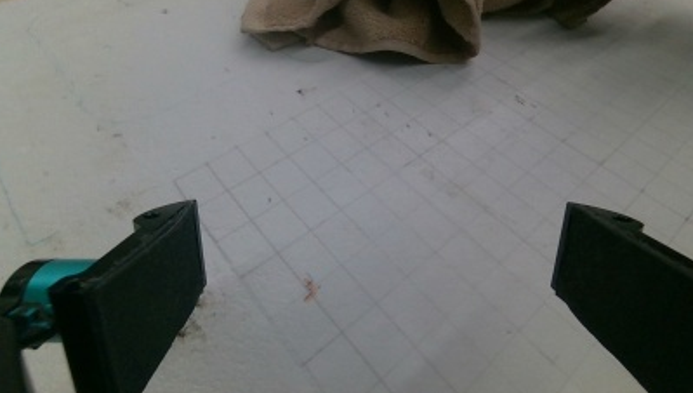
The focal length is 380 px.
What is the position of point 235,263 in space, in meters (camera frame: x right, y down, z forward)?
(-0.052, 0.031, 0.174)

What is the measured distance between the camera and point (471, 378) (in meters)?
0.149

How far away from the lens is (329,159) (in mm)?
215

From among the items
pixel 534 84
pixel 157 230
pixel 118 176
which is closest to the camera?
pixel 157 230

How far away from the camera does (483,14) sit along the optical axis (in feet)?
1.050

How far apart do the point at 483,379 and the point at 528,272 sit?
5.6 cm

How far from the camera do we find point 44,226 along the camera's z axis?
7.11 inches

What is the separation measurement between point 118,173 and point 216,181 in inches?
2.12

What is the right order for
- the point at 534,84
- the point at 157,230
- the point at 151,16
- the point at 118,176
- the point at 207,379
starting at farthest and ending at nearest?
the point at 151,16
the point at 534,84
the point at 118,176
the point at 207,379
the point at 157,230

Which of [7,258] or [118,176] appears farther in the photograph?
[118,176]

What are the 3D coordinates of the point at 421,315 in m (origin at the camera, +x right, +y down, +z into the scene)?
(0.032, 0.051, 0.163)

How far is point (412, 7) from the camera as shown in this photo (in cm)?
26.9

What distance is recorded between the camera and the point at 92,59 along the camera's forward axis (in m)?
0.262

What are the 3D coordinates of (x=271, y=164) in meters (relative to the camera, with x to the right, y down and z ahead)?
(-0.042, -0.018, 0.211)

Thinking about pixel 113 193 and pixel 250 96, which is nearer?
pixel 113 193

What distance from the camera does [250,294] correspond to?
0.541 feet

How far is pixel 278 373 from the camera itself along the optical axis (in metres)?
0.147

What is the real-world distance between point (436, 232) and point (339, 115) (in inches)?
3.83

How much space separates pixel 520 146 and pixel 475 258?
0.086 metres

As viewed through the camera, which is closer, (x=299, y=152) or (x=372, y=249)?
(x=372, y=249)

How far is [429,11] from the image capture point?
26.9 cm

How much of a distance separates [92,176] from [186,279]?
15.2 centimetres

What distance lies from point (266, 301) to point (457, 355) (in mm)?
83
